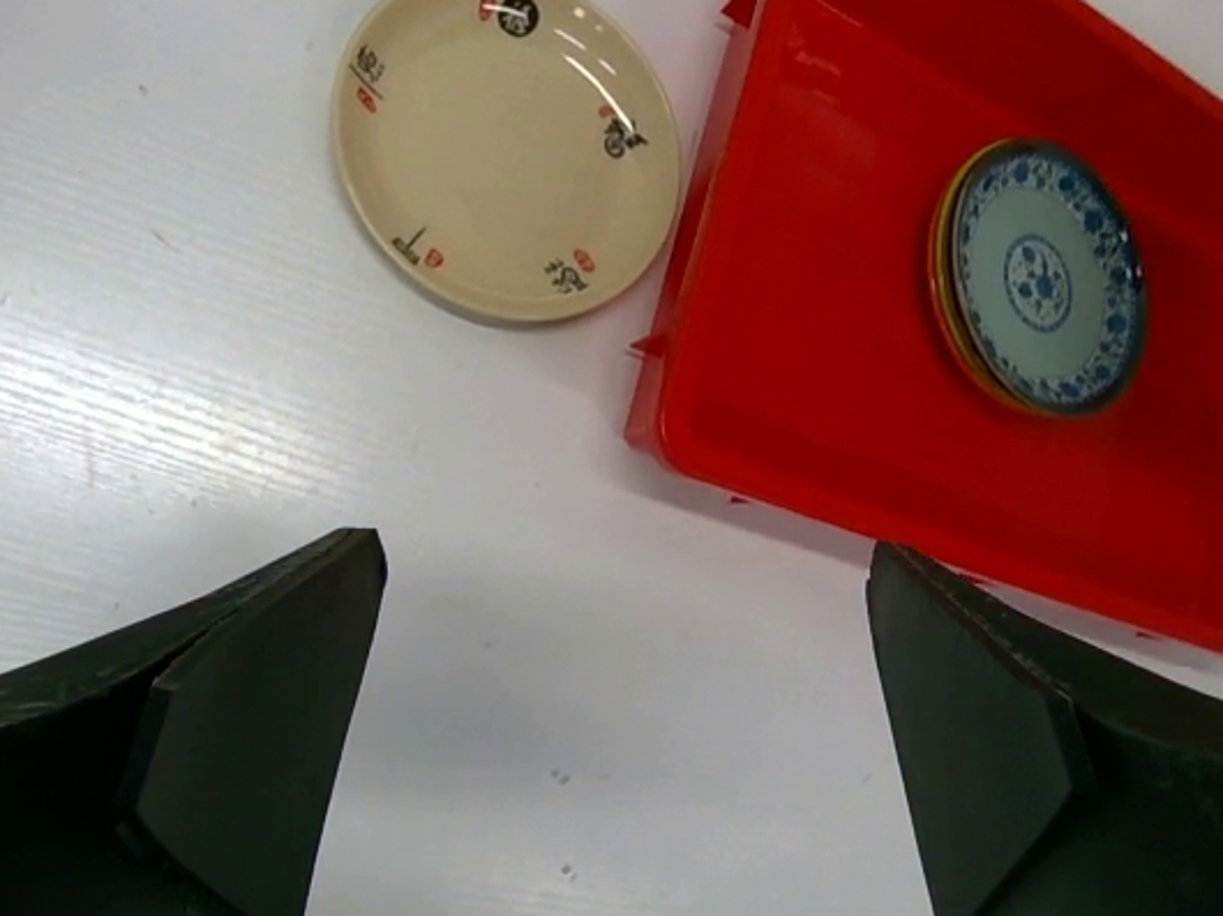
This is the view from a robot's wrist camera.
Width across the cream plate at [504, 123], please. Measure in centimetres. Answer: approximately 14.9 cm
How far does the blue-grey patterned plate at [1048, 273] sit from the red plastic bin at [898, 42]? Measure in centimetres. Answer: approximately 14.8 cm
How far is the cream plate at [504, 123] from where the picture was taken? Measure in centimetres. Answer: approximately 38.9 cm
